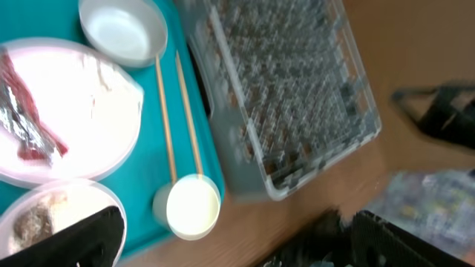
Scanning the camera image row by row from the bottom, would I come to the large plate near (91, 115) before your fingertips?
No.
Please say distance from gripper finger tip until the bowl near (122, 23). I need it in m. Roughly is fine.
0.40 m.
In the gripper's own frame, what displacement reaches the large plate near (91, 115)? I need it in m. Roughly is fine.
0.20 m to the left, 0.05 m down, 0.24 m forward.
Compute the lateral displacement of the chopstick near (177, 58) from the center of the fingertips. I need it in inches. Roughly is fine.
4 in to the left.
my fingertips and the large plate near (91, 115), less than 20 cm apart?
No.
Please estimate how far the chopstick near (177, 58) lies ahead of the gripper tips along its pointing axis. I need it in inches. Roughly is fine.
15 in.
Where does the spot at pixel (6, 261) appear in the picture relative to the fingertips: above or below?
Below.
